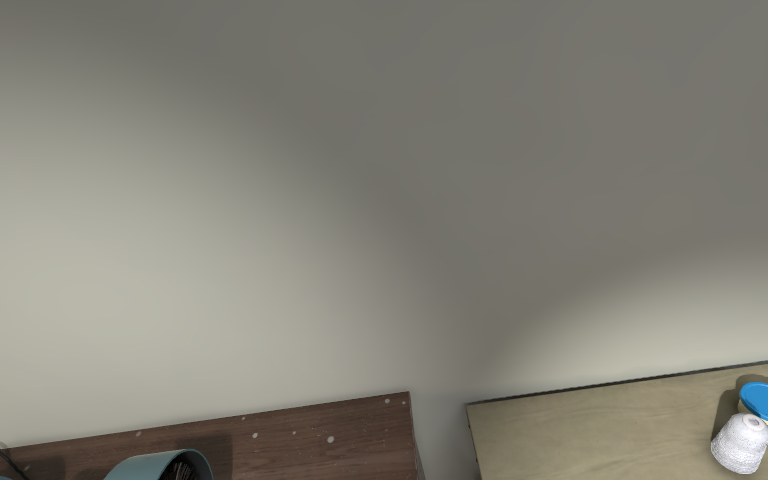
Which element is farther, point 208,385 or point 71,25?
point 208,385

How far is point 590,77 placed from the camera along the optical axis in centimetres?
50.7

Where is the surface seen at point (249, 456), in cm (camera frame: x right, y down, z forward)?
(-26.2, 42.2, 79.4)

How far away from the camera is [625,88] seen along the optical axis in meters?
0.516

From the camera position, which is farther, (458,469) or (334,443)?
(458,469)

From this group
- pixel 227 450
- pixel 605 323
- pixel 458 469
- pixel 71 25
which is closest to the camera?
pixel 71 25

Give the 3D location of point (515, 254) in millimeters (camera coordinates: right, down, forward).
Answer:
(213, 24, 660)

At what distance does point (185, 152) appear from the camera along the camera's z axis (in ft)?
1.778

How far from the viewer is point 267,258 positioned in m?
0.646

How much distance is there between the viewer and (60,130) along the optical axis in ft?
1.704

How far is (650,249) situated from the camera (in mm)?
664

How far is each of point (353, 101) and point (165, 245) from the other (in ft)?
1.202

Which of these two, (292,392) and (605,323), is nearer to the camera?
(605,323)

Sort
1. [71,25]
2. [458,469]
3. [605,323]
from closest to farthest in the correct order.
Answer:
[71,25], [605,323], [458,469]

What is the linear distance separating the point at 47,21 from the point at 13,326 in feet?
1.780

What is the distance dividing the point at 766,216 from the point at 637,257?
0.636 ft

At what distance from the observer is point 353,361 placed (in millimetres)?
794

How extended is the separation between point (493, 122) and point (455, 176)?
0.288ft

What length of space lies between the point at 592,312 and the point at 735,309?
10.60 inches

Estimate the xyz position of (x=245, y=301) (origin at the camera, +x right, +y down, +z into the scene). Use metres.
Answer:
(-0.237, 0.105, 0.696)

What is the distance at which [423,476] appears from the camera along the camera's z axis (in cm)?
100.1

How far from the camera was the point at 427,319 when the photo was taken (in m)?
0.736

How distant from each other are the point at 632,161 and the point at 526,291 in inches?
10.29
